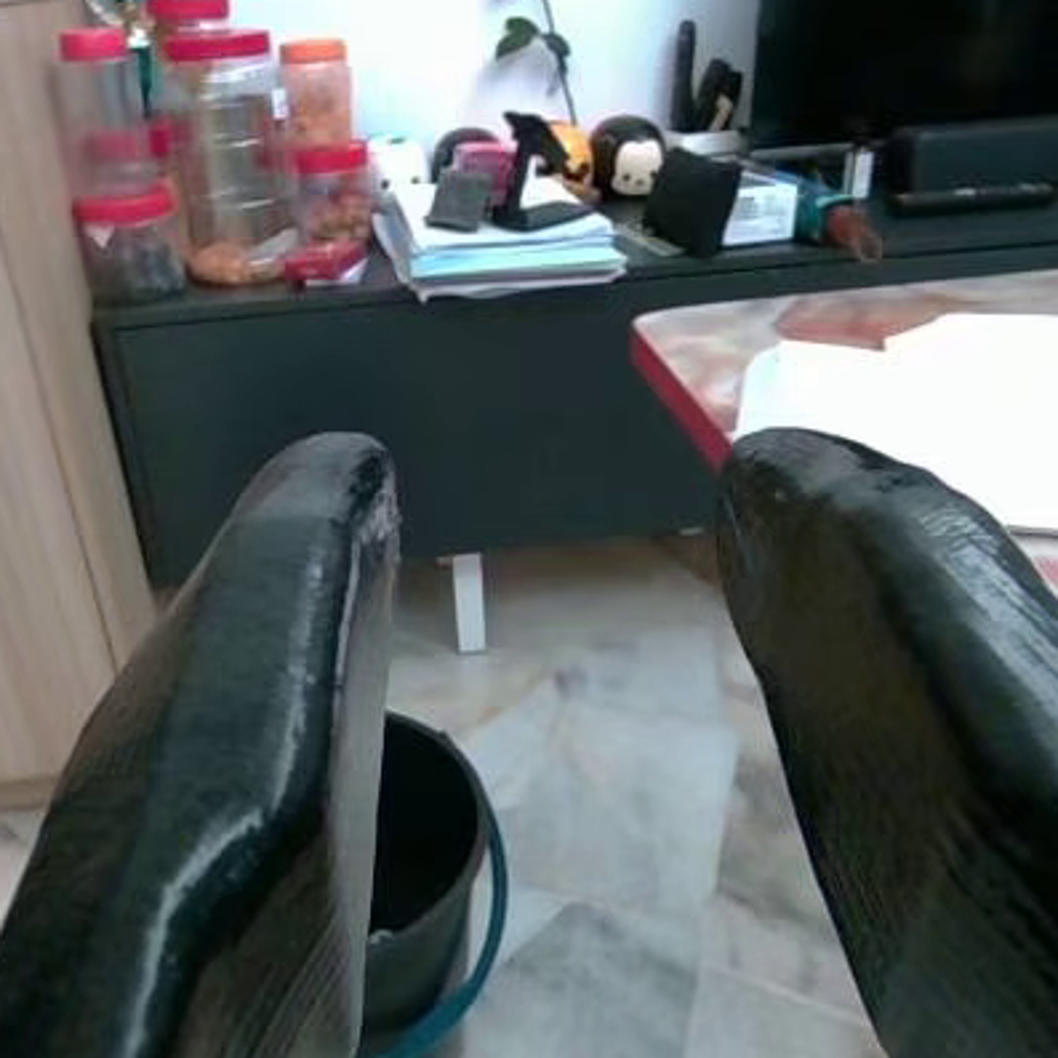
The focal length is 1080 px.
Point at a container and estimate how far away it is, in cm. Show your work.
Pixel: (313, 67)
Edge pixels: (314, 40), (320, 141)
Size in the image = √((320 − 314)² + (141 − 40)²) = 101 px
Real size ≈ 10.7 cm
Depth = focal length × real size ÷ size in the image = 1080 × 10.7 ÷ 101 = 114.4 cm
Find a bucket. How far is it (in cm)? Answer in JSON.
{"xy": [438, 790], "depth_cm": 90.0}
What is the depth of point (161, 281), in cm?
112.8
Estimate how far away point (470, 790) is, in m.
0.837
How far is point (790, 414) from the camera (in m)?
0.352
